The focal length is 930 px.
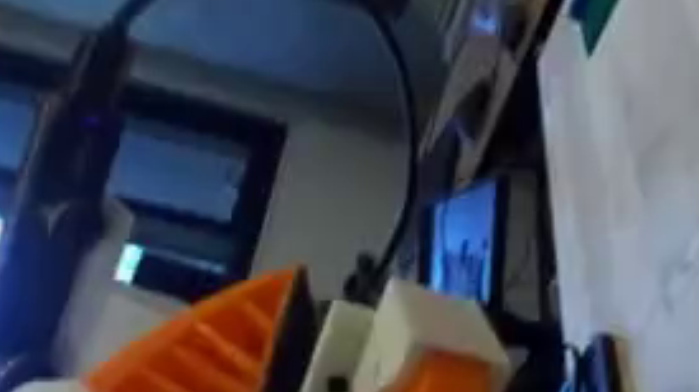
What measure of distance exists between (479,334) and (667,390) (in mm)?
230

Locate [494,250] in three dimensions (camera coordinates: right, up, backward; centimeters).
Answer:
(13.1, -4.9, -83.3)

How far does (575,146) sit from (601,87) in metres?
0.06

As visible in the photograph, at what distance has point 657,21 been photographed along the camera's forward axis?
62.4cm

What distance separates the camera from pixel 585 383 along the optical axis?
561mm

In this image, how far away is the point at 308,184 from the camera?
11.539 feet

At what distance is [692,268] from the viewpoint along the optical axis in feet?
1.55

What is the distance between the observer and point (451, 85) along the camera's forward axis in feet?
6.44

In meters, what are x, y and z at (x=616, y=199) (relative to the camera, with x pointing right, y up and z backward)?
(0.182, -0.002, -0.616)

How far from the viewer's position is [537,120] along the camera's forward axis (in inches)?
54.84

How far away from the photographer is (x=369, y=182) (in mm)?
3562

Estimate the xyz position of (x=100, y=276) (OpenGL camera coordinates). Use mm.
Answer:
(-94, -31, -383)

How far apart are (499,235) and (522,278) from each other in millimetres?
46

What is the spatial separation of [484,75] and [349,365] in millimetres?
1389

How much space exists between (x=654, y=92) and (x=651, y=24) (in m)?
0.07

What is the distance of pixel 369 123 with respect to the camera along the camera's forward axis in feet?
12.07

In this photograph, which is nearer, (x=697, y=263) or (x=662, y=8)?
(x=697, y=263)

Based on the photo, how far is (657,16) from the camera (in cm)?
62.7

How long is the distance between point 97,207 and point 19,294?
43 mm
